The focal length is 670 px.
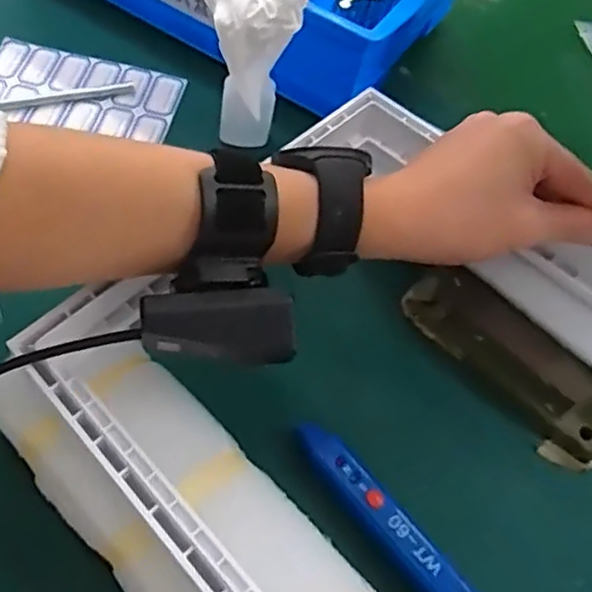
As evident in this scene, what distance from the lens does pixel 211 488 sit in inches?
12.19

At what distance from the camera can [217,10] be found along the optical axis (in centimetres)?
34.7

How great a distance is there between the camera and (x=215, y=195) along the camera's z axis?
284 millimetres

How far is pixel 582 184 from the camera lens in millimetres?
348

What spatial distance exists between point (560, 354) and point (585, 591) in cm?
11.1

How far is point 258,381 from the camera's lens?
37.5cm

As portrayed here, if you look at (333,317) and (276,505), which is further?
(333,317)

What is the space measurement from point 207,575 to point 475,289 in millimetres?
212

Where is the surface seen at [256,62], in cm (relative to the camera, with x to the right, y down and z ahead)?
(-2.3, -13.8, 37.8)

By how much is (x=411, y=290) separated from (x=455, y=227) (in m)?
0.094

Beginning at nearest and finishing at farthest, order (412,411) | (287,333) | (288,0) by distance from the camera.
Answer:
(287,333)
(288,0)
(412,411)

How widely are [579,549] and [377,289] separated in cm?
16.0

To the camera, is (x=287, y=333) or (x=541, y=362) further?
(x=541, y=362)

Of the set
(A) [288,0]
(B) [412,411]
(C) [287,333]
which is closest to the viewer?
(C) [287,333]

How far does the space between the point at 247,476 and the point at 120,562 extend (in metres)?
0.067

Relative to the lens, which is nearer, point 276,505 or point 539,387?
point 276,505

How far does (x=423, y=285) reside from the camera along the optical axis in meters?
0.415

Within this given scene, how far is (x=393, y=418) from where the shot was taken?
15.70 inches

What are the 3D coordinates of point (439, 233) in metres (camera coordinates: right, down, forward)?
(0.065, -0.031, 0.325)

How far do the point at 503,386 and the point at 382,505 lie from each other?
0.102m

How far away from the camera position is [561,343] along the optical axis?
388 millimetres

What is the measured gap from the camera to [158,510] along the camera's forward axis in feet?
0.923

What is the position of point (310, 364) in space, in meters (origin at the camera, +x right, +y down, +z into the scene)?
(0.006, 0.037, 0.394)
